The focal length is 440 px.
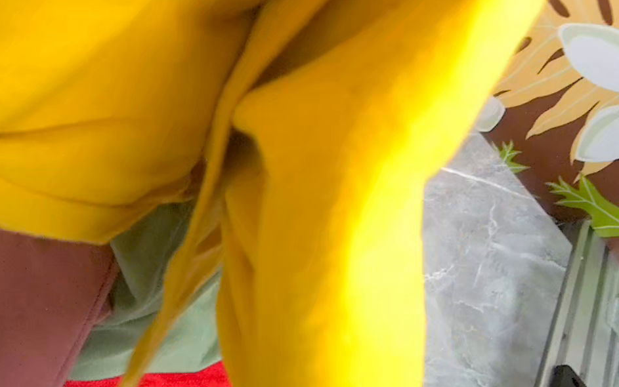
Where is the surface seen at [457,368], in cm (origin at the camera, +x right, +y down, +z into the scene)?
(12.6, 13.6, 41.1)

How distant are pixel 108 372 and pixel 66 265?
6.9 centimetres

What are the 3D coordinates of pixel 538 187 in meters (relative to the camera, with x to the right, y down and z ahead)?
(0.310, -0.012, 0.617)

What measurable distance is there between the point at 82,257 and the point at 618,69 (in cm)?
54.4

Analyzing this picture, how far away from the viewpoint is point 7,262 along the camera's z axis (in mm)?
180

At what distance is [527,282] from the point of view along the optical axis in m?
0.499

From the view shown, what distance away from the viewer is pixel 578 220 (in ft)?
1.984

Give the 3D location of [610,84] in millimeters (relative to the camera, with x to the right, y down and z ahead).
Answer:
(337, -116, 494)

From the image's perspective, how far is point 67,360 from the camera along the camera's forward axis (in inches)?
7.57

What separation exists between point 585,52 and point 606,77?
35 mm

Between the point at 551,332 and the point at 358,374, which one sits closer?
the point at 358,374

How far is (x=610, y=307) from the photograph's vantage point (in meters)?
0.556

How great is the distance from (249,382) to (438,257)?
15.66 inches

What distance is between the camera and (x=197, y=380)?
11.35 inches

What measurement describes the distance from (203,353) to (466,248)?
29.7 centimetres

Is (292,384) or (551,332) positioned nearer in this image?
(292,384)

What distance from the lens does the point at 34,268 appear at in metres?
0.184

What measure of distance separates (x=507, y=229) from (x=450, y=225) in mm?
91

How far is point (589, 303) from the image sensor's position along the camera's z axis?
539mm

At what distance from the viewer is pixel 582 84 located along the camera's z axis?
0.510 meters

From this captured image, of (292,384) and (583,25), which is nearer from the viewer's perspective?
(292,384)
